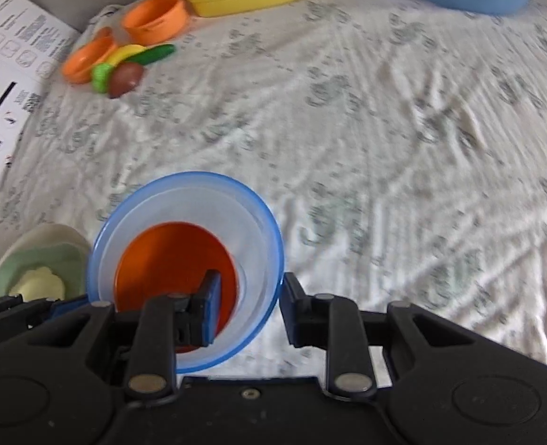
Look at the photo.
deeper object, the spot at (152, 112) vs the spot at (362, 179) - The spot at (152, 112)
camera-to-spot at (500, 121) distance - 254 millimeters
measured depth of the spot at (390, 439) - 45 millimeters
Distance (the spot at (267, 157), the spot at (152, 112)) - 152 millimeters
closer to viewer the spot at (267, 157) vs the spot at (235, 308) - The spot at (235, 308)
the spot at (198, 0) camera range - 391 millimeters
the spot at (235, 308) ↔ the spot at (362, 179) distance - 161 millimeters
